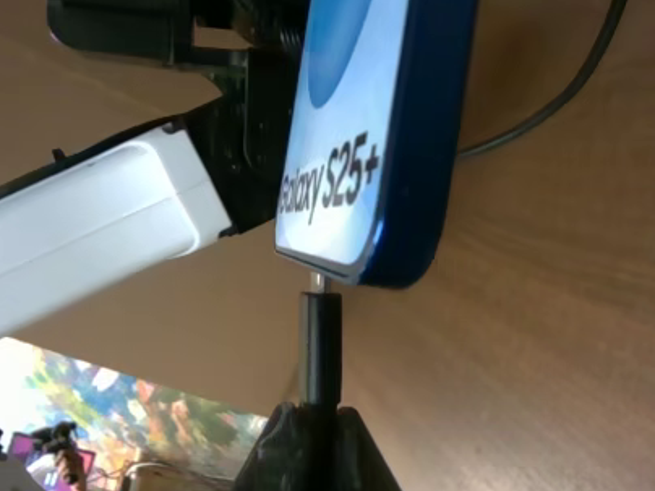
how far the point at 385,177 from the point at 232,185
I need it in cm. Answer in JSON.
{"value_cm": 19}
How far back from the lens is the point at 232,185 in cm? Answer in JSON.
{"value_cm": 23}
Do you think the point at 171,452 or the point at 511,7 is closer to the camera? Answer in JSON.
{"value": "point at 511,7"}
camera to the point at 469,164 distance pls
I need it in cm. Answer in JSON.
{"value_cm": 60}
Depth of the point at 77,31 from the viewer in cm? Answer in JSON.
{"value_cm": 22}
